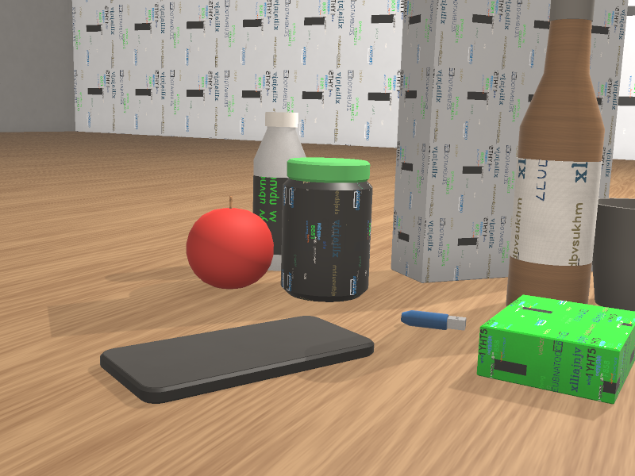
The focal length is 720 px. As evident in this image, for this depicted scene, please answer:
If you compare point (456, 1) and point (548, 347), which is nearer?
point (548, 347)

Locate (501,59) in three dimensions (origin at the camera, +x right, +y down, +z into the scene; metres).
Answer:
(0.158, -0.154, 0.618)

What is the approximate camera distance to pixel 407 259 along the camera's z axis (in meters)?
0.648

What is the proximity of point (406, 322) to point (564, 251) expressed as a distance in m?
0.128

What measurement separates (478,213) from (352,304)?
0.527 feet

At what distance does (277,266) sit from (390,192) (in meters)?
0.740

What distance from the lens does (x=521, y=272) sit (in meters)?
0.536

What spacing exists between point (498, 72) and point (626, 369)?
1.007ft

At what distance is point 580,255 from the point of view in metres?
0.521

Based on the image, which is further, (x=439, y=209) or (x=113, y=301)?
(x=439, y=209)

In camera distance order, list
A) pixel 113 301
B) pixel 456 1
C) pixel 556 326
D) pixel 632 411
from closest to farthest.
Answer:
pixel 632 411
pixel 556 326
pixel 113 301
pixel 456 1

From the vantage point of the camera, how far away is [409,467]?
297mm

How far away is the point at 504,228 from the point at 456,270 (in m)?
0.060

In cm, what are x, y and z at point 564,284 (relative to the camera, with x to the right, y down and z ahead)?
(17.9, 3.4, 52.2)

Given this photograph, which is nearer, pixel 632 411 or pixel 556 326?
pixel 632 411

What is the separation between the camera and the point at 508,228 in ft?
2.136

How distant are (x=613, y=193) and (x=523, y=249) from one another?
106.5 cm

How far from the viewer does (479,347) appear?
40.2 centimetres

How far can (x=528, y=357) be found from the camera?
389mm

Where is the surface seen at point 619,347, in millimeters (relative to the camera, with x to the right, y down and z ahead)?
(155, 56, 369)

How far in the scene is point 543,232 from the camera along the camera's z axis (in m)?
0.520

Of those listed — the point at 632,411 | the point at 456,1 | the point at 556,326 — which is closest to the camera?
the point at 632,411

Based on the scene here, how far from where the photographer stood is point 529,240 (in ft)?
1.731
